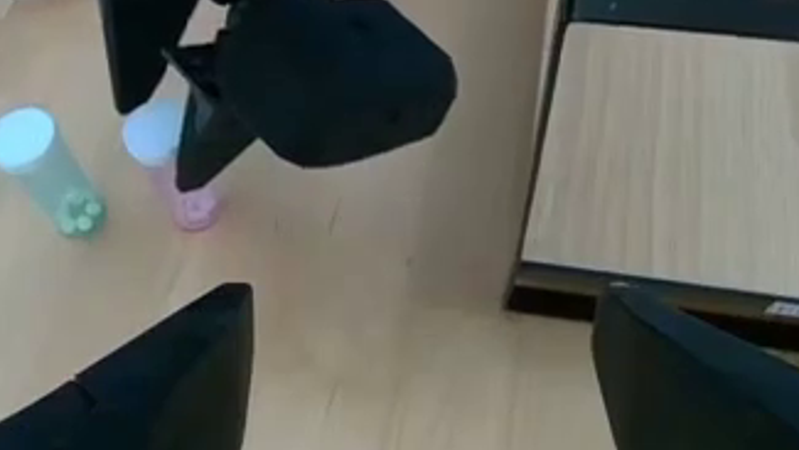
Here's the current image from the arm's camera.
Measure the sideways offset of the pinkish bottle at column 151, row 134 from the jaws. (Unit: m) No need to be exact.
Roughly 0.09 meters left.
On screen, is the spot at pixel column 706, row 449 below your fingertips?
Yes.
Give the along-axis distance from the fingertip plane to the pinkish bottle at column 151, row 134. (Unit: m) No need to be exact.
0.19 meters from the fingertips.
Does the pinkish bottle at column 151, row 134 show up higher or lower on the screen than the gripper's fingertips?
In the picture, the pinkish bottle at column 151, row 134 appears higher than the gripper's fingertips.
